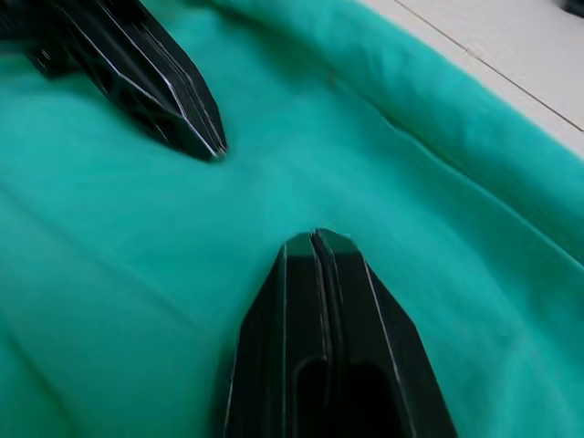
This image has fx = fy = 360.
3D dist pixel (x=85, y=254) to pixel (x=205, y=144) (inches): 2
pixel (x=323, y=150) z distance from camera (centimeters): 11
